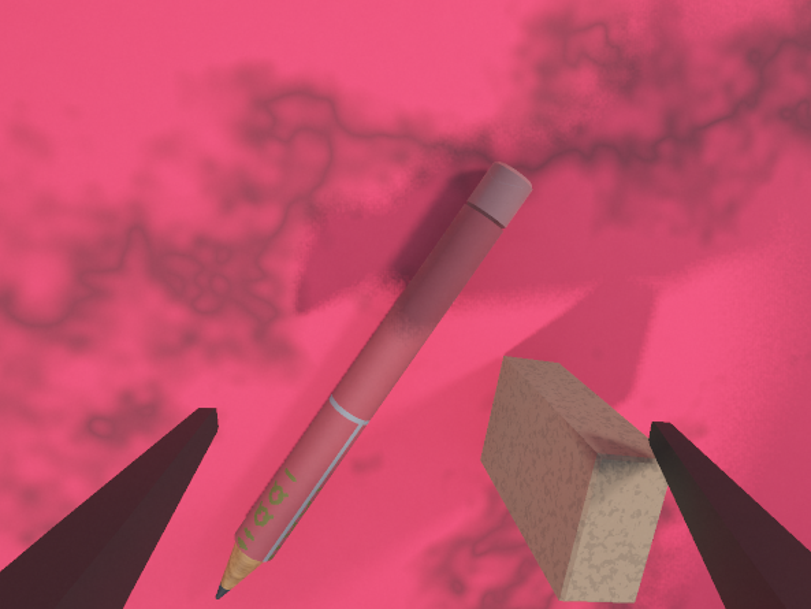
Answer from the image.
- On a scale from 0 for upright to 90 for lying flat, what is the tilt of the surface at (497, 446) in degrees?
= 0
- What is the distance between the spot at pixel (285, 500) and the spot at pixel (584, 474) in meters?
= 0.082
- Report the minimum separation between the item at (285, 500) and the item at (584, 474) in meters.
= 0.025
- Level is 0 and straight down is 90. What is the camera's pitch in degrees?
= 73
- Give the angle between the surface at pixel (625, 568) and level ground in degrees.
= 0
